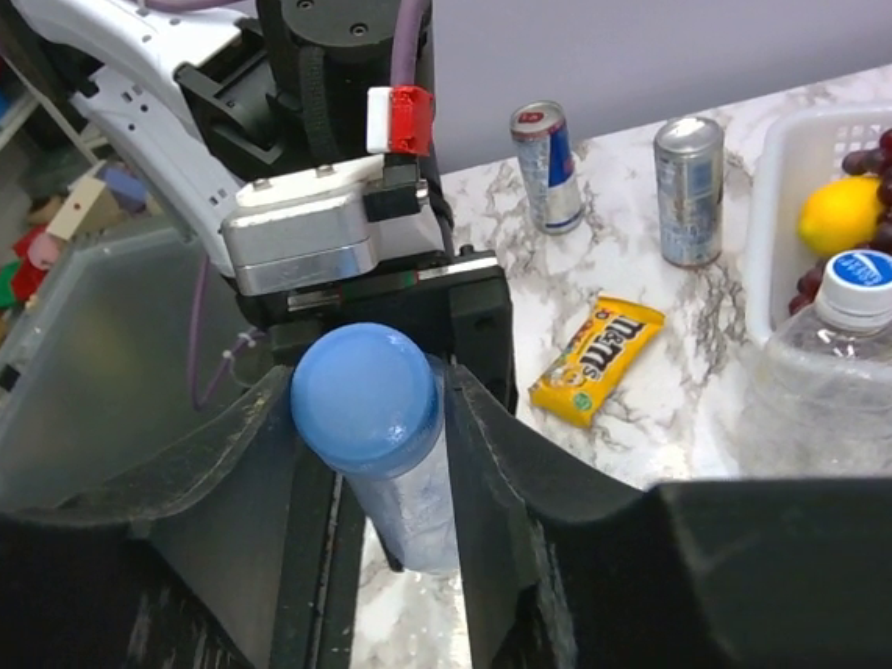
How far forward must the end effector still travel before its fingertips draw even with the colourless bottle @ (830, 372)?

0.083 m

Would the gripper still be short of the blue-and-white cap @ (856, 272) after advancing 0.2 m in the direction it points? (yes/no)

no

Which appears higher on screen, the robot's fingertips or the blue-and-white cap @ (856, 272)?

the blue-and-white cap @ (856, 272)

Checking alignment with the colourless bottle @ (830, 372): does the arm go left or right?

right

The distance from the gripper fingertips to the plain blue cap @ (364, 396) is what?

0.017 m

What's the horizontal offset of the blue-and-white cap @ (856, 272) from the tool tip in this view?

right by 0.220 m

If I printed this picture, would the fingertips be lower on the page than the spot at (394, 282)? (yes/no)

yes

